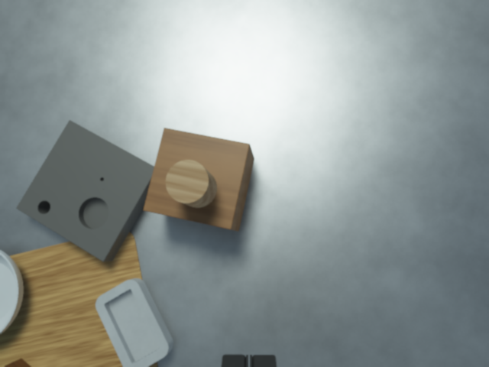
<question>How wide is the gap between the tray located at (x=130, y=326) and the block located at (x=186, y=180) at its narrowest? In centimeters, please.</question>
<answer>7.0 centimetres.</answer>
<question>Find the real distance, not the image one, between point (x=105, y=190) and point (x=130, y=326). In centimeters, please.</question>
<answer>14.0 centimetres.</answer>
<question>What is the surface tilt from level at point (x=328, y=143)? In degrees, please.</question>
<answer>0°.</answer>
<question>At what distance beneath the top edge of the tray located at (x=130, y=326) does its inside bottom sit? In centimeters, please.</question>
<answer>0.8 centimetres.</answer>
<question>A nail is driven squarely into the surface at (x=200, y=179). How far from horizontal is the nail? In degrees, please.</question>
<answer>90°.</answer>
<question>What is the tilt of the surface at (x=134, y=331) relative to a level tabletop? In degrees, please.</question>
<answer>0°.</answer>
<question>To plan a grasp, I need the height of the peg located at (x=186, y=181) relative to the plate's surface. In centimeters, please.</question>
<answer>4.1 centimetres.</answer>
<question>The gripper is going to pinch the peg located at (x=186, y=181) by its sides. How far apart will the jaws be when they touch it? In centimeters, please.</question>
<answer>3.5 centimetres.</answer>
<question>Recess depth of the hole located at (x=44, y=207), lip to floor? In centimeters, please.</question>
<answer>1.8 centimetres.</answer>
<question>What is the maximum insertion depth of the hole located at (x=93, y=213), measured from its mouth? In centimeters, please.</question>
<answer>1.0 centimetres.</answer>
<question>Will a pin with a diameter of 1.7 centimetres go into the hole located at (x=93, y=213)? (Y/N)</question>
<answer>Y.</answer>
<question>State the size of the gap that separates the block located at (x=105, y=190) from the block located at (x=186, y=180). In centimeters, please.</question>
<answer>1.1 centimetres.</answer>
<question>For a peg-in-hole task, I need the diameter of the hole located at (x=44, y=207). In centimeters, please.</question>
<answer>1.4 centimetres.</answer>
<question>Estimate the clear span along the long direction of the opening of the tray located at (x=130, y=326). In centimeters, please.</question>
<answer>6.4 centimetres.</answer>
